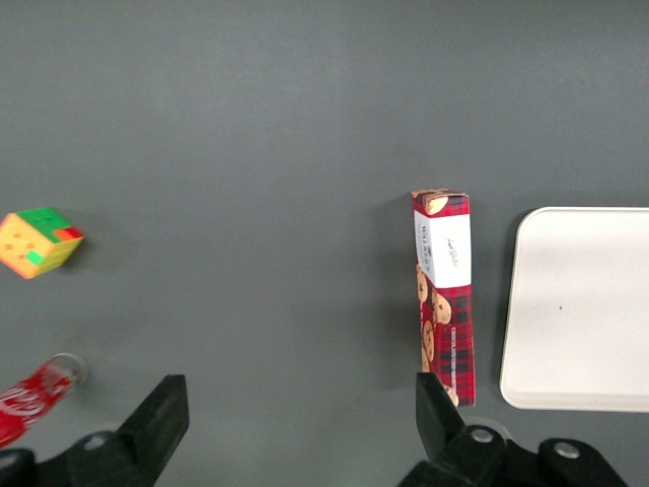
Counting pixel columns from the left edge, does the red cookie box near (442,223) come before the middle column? No
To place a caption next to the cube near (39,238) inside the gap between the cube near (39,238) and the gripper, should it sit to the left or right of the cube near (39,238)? Right
